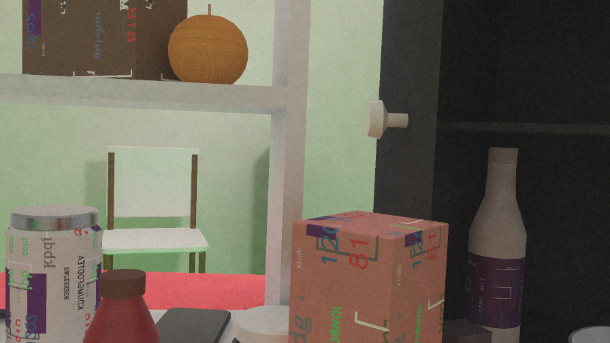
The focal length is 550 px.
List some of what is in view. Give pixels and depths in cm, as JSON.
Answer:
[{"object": "bottle", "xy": [497, 253], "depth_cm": 57.7}, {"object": "jar", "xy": [52, 273], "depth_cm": 52.2}]

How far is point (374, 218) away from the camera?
34.1cm

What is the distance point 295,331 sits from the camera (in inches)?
12.64

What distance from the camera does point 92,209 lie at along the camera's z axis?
572mm

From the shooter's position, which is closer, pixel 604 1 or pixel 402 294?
pixel 402 294

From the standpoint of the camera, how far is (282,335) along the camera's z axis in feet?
1.239

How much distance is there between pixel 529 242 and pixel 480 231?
0.220 m

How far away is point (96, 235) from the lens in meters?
0.555

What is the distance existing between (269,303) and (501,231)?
0.258m

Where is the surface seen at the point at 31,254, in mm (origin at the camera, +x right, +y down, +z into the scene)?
(-258, 79, 518)

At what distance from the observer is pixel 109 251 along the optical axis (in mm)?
2192

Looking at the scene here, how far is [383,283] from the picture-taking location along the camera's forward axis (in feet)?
0.933

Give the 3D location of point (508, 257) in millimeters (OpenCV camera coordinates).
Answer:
(213, 90, 576)

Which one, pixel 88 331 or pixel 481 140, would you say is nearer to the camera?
pixel 88 331

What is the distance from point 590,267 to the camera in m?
0.722

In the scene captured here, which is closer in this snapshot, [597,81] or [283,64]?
[283,64]

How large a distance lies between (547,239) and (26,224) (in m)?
0.640

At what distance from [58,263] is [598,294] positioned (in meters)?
0.653
